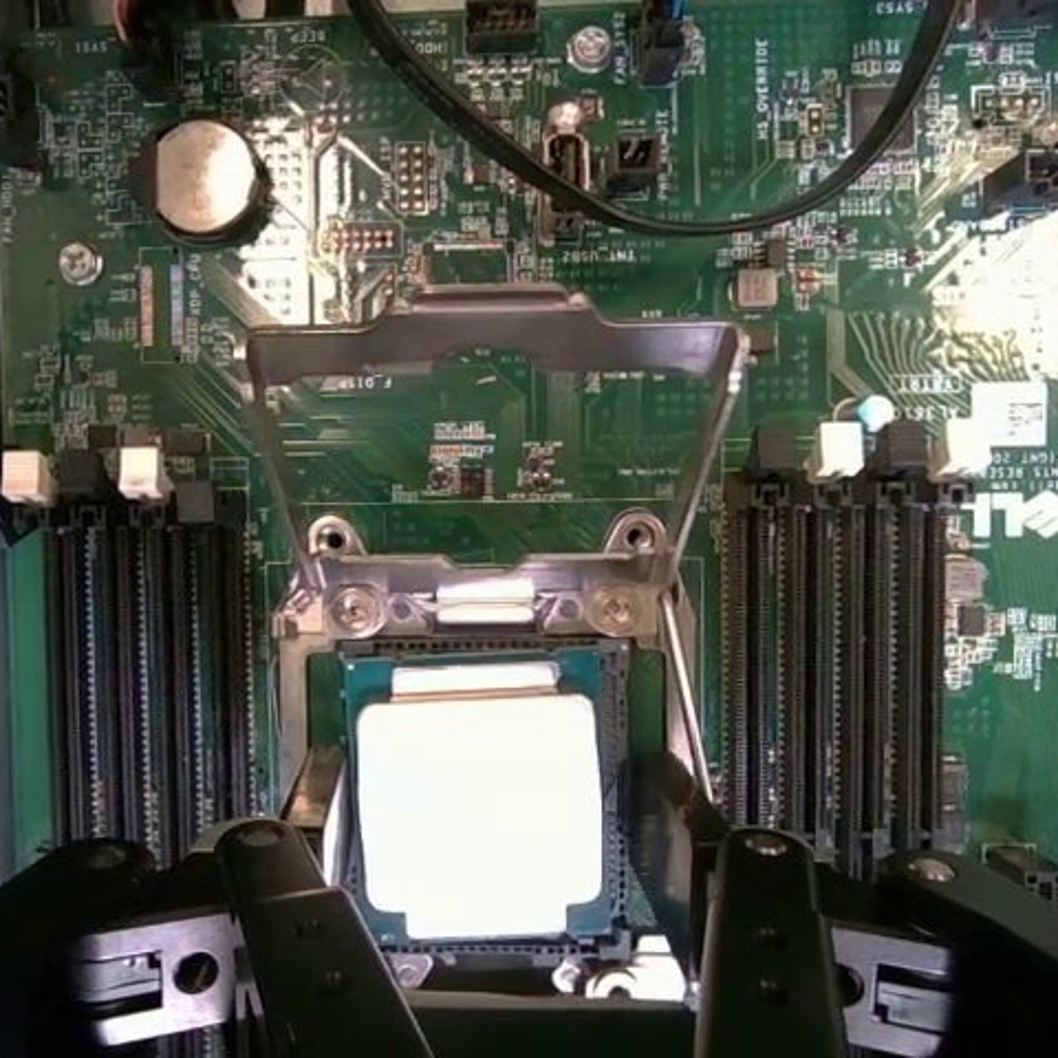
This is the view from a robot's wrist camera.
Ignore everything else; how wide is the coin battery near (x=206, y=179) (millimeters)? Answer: 24 millimetres
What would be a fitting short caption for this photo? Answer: Robot gripper working over a computer motherboard
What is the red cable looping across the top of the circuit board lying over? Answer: The looping cable is black, not red; it lies over board components.
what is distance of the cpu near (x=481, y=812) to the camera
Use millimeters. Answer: 154 millimetres
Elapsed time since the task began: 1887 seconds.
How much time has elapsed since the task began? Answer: 1887 seconds
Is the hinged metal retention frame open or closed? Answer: Open
